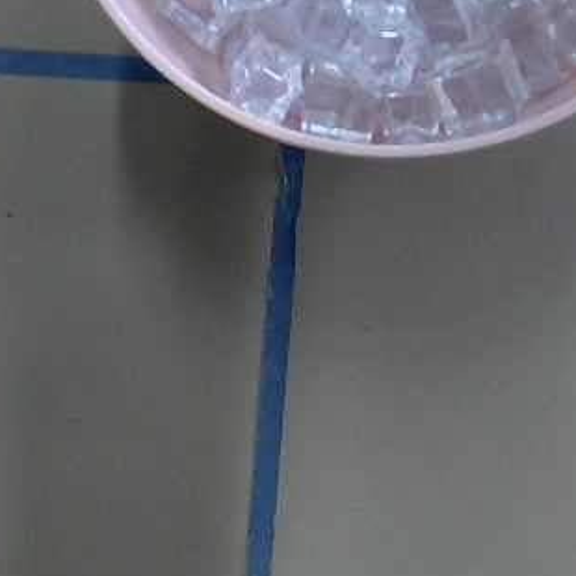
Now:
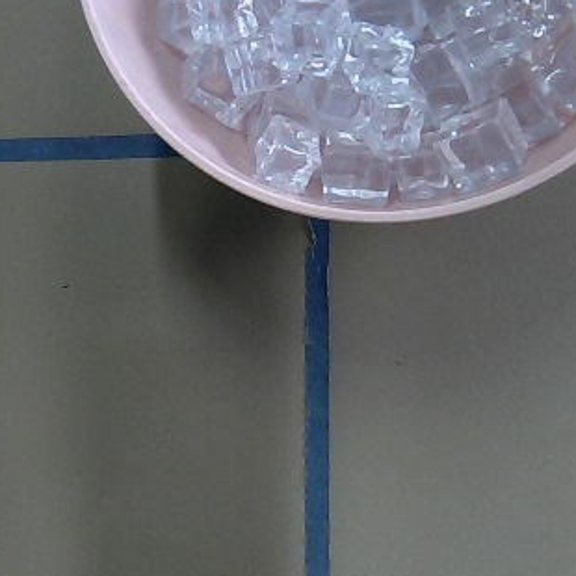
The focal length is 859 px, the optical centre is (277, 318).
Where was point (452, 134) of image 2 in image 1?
[447, 74]
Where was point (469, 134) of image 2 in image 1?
[465, 75]
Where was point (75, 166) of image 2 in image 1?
[31, 83]
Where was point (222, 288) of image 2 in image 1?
[181, 231]
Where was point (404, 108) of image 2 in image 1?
[398, 39]
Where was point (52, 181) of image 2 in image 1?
[5, 98]
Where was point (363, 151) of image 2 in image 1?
[349, 83]
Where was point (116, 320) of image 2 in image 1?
[63, 255]
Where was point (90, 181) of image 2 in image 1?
[46, 101]
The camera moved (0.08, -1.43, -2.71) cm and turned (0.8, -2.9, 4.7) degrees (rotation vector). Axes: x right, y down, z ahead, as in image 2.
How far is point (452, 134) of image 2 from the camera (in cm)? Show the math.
Match in image 1: (447, 74)
Lens distortion: small
Corrected for the turn = (447, 74) rotated by (-0.8, 2.9, -4.7) degrees = (472, 69)
Shift in y = 69 - 134 = -65 px
Pixels from centre = 69 - 318 = -249 px
Depth = (focal length * move down - pixels from centre * move ahead) / shift = (859 * (-1.43) - (-249) * (-2.71)) / (-65) = (-1228.37 - 674.79) / (-65) = -1903.16 / (-65) = 29.3 cm
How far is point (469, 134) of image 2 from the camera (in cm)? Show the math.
Match in image 1: (465, 75)
Lens distortion: small
Corrected for the turn = (465, 75) rotated by (-0.8, 2.9, -4.7) degrees = (490, 69)
Shift in y = 69 - 134 = -65 px
Pixels from centre = 69 - 318 = -249 px
Depth = (focal length * move down - pixels from centre * move ahead) / shift = (859 * (-1.43) - (-249) * (-2.71)) / (-65) = (-1228.37 - 674.79) / (-65) = -1903.16 / (-65) = 29.3 cm
